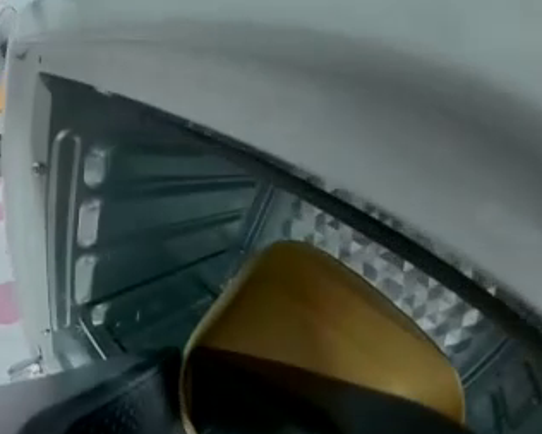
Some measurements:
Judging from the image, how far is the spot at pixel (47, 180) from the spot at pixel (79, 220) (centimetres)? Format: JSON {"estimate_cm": 3.1}
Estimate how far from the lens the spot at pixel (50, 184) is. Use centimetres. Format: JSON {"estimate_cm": 9.2}
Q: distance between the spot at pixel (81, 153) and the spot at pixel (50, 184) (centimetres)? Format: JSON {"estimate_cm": 2.2}
